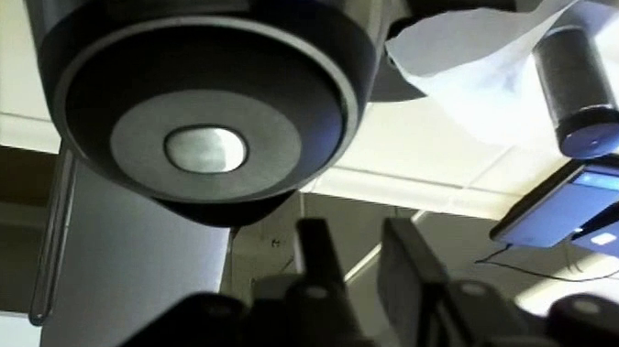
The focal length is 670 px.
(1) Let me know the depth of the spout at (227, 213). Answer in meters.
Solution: 0.272 m
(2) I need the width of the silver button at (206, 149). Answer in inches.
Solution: 1.0 in
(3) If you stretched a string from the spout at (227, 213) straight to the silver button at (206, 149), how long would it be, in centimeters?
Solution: 5.4 cm
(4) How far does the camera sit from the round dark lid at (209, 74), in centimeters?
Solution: 19.5 cm
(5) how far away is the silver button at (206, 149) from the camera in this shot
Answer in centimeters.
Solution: 22.3 cm
